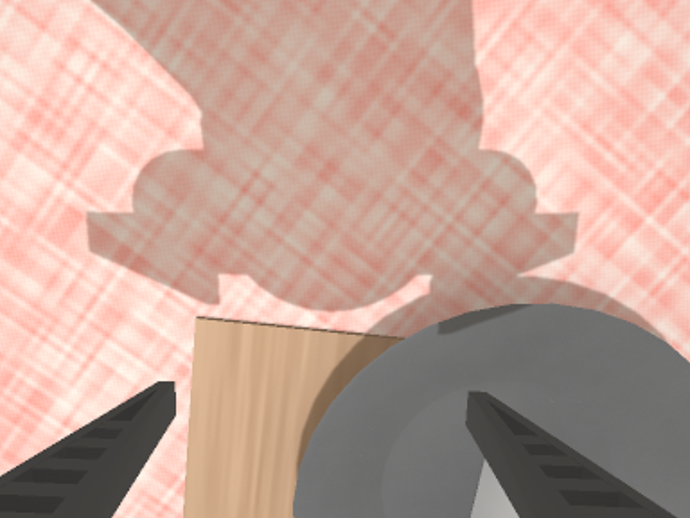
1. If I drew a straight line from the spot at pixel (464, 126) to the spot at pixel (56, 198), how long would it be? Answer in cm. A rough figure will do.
Best guess: 16 cm.
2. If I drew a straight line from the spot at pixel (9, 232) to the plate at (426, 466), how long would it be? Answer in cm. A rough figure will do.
Best guess: 20 cm.
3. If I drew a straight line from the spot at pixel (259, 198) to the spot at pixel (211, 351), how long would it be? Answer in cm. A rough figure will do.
Best guess: 7 cm.
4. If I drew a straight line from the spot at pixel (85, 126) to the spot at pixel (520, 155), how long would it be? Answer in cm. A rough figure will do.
Best guess: 17 cm.
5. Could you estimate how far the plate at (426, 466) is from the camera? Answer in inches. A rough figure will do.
Roughly 7 in from the viewpoint.
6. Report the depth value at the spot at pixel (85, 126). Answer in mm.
Close to 151 mm.
